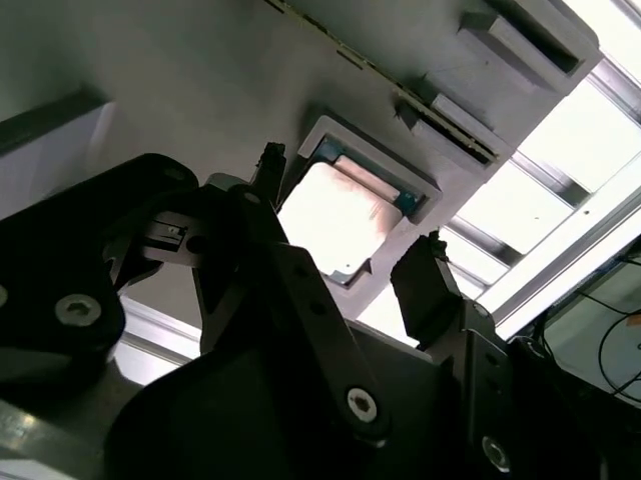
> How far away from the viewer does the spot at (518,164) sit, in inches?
6.7
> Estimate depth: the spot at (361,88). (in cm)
14.7
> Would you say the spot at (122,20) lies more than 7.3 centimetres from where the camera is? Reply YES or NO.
YES
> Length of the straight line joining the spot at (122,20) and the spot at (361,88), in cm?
8.7
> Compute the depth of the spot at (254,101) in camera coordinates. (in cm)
15.1
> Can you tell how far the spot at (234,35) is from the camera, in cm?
13.9
